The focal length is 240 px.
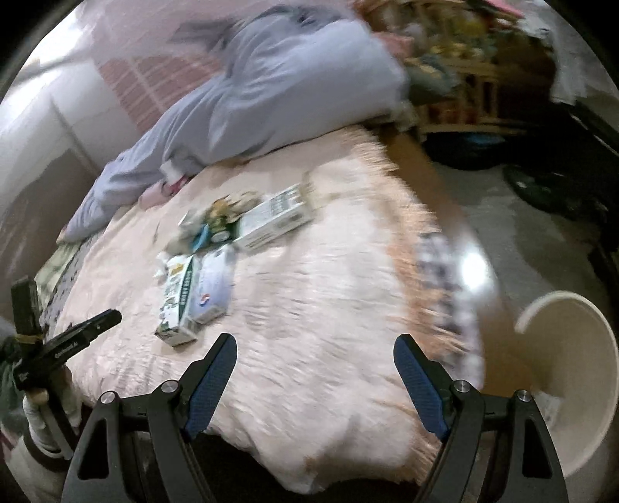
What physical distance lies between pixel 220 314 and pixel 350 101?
353mm

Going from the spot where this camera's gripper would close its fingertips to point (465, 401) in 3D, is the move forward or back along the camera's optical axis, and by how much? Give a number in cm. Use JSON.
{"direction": "back", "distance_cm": 6.9}

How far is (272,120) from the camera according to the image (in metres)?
0.33

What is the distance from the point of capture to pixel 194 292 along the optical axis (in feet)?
0.88

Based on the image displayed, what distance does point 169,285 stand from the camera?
27.7cm

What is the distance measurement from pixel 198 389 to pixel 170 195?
25.94 inches

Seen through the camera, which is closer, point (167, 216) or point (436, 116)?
point (167, 216)

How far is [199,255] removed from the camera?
0.36 metres

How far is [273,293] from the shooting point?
0.24 m

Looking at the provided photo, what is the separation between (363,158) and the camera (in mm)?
304

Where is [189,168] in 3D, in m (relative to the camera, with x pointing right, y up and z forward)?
(-0.316, 0.274, 0.517)

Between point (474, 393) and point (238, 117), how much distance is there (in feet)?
1.46

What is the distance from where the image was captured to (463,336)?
0.15 m

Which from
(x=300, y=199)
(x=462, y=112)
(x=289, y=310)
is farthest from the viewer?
(x=462, y=112)

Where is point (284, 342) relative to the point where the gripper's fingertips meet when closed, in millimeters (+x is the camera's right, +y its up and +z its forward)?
(-25, -23, 71)

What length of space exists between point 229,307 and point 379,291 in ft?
0.53

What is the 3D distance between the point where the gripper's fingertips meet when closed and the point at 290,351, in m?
0.07

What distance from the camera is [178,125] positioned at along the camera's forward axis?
0.41 metres

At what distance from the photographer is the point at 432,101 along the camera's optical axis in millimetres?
361

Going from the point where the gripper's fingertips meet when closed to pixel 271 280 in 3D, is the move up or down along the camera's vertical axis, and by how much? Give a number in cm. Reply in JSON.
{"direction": "up", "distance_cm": 2.9}

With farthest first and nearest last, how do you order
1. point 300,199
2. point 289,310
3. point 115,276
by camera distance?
point 115,276 > point 300,199 > point 289,310

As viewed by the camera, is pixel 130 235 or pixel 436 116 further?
pixel 436 116

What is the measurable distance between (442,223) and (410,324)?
12.9cm

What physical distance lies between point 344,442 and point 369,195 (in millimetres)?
259

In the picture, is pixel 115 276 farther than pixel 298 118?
Yes

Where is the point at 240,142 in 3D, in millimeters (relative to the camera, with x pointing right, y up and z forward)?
(-131, 244, 382)

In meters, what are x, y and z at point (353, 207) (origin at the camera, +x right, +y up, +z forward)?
(0.050, 0.080, 0.275)
